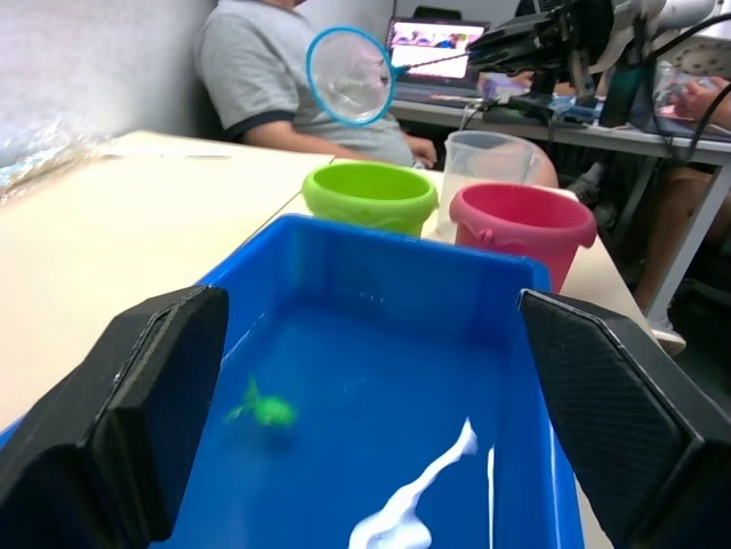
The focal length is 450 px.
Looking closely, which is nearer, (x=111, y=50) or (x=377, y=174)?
(x=377, y=174)

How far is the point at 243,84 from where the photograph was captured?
2.934 ft

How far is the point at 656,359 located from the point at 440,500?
0.594 feet

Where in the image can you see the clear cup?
[489, 167]

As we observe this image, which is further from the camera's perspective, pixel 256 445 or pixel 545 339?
pixel 256 445

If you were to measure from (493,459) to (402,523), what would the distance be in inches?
2.49

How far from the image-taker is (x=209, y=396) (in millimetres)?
83

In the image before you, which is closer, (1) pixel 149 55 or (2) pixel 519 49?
(2) pixel 519 49

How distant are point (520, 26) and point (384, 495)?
0.368m

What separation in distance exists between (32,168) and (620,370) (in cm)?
69.3

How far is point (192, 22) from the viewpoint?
85.3 centimetres

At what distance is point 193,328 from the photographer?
0.074 m

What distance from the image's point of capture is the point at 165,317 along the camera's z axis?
0.071m

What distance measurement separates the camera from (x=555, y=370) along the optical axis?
83 millimetres

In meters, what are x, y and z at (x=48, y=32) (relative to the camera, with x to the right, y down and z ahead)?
(-0.438, -0.329, 0.607)

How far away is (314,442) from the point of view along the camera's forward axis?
0.241 m

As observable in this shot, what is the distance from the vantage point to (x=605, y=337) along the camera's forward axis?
6.9cm

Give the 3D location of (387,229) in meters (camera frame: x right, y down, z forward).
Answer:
(0.015, -0.034, 0.353)
